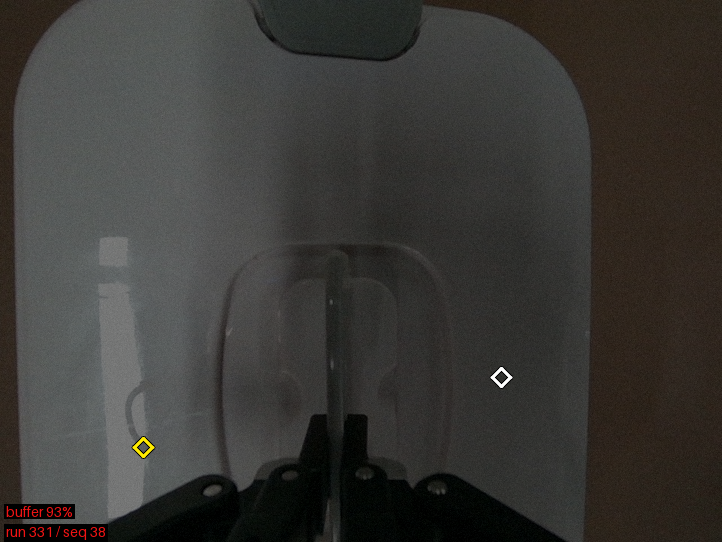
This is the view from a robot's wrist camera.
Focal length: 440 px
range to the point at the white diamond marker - 213 millimeters.
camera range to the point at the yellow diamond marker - 182 millimeters.
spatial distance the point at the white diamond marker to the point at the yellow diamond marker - 164 millimeters.
